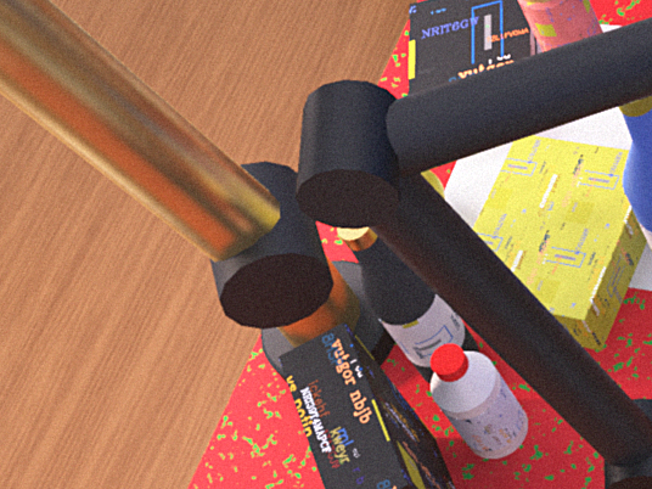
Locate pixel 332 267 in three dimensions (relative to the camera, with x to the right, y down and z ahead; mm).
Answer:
(6, 21, 1568)

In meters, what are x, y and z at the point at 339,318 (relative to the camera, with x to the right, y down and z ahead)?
(0.013, 0.068, 1.579)

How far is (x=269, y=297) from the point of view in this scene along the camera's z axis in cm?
149.5

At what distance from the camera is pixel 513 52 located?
172.5cm

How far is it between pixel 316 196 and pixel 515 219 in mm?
608

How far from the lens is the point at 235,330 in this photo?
2.84 m

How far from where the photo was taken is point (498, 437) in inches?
58.13

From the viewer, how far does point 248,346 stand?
2814mm

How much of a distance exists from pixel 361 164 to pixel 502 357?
24.5 centimetres

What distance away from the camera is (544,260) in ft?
5.02

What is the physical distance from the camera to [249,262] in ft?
4.78

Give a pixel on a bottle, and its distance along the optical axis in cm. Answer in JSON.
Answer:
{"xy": [477, 402], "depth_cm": 143.2}

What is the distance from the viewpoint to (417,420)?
1494mm
